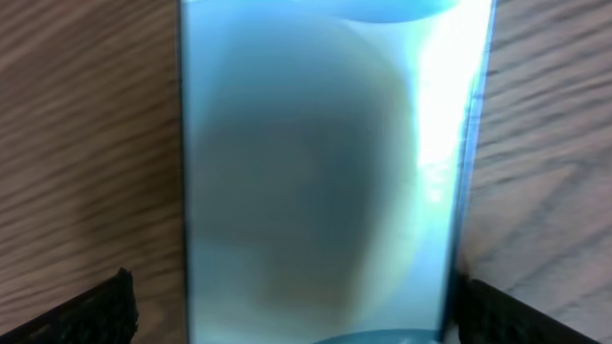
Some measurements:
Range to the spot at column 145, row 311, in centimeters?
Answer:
11.5
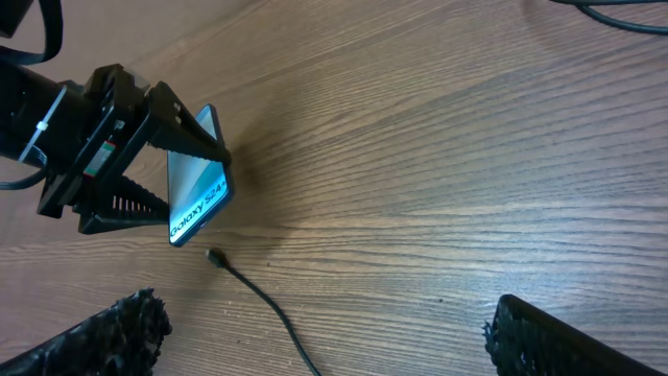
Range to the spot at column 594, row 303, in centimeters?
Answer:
21.9
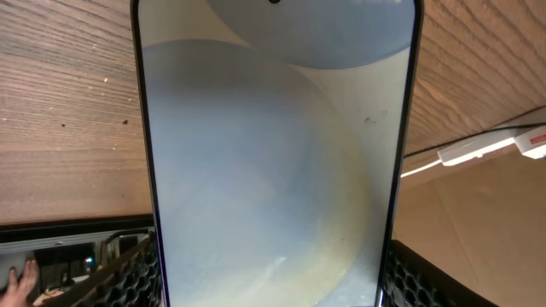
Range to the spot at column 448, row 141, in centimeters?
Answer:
42.4
